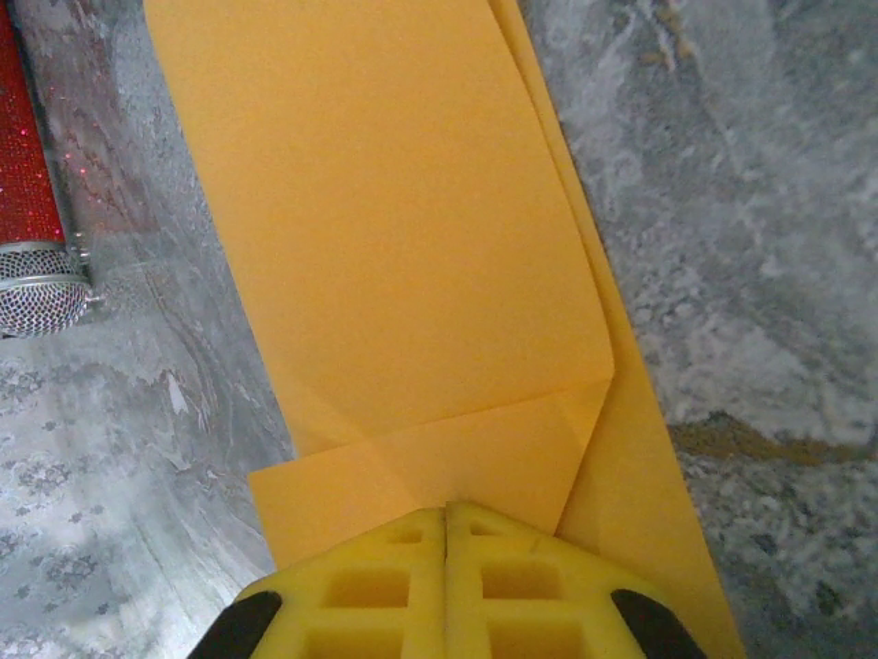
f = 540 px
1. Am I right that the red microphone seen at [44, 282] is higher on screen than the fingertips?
yes
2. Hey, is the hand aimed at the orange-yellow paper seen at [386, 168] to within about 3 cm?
no
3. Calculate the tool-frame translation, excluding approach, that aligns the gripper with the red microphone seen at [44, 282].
left 20.7 cm, then down 2.3 cm
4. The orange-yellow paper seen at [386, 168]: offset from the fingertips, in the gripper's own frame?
left 1.0 cm, then up 5.9 cm, then forward 2.1 cm
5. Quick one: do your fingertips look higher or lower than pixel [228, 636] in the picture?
higher
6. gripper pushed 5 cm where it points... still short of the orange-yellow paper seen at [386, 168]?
no
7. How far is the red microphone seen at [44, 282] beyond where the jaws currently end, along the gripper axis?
approximately 19.2 cm
